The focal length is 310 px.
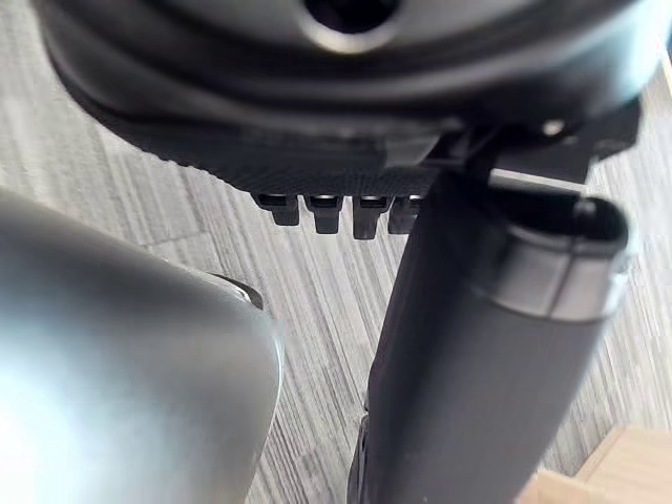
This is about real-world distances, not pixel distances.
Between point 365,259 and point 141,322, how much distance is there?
636 millimetres

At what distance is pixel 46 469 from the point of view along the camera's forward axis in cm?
9.1

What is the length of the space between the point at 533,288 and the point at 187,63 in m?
0.06

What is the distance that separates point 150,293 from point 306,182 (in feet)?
0.33

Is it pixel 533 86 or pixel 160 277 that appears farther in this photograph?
pixel 160 277

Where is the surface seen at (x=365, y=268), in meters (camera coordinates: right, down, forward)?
(0.039, 0.000, 0.743)

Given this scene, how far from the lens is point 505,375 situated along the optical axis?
0.05m

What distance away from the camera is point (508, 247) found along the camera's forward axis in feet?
0.14

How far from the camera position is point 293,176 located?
66 mm

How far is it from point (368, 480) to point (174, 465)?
8.7cm

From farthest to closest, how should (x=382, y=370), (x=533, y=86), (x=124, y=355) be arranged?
(x=124, y=355), (x=382, y=370), (x=533, y=86)

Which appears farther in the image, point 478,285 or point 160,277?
point 160,277

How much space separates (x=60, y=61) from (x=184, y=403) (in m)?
0.12

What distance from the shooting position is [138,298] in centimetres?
12.6

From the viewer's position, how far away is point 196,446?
12.4cm

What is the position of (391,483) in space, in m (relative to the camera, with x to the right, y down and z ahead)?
(0.009, 0.044, 0.064)

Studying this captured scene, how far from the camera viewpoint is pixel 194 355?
0.431 ft

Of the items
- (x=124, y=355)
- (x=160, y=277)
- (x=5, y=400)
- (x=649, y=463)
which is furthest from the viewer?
(x=649, y=463)

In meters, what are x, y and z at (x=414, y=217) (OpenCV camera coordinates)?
(0.024, -0.019, 0.118)

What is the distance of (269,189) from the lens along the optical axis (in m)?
0.08

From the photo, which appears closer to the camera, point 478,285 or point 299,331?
point 478,285

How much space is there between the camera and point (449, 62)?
4.0 centimetres
